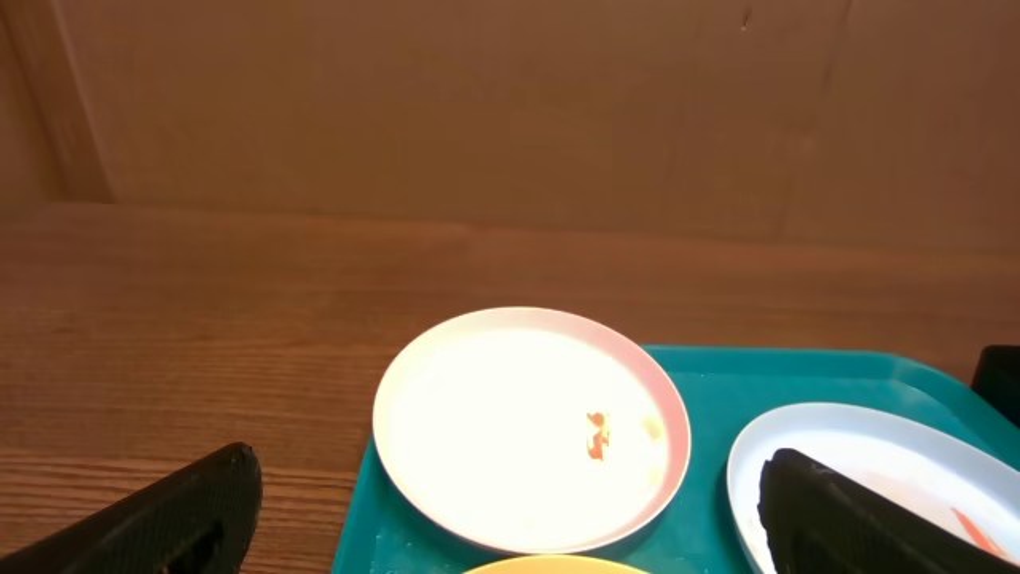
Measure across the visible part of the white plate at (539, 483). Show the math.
Actual size: about 18.3 cm
Opposite edges: (373, 430), (689, 430)
Size in the image = 689 - 373 = 316 px
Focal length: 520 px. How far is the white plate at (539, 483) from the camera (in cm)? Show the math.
Depth = focal length * actual size / size in the image = 520 * 18.3 / 316 = 30.1 cm
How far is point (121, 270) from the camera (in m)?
0.48
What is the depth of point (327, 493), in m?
0.28
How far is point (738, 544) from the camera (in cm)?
26.7
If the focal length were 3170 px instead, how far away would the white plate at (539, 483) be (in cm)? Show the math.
Depth = focal length * actual size / size in the image = 3170 * 18.3 / 316 = 183.6 cm
